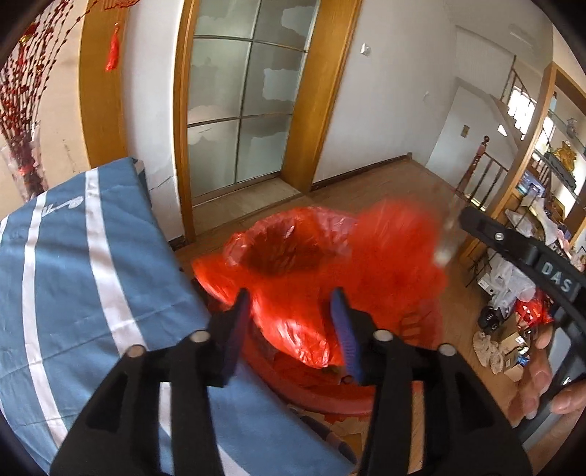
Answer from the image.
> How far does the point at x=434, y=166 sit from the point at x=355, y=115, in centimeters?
approximately 359.0cm
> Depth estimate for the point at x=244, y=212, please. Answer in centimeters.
approximately 145.3cm
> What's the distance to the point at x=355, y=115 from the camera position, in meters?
approximately 1.529m
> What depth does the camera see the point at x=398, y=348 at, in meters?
approximately 0.067m
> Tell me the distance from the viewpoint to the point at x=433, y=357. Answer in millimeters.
approximately 64mm
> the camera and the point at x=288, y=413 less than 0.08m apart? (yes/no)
no
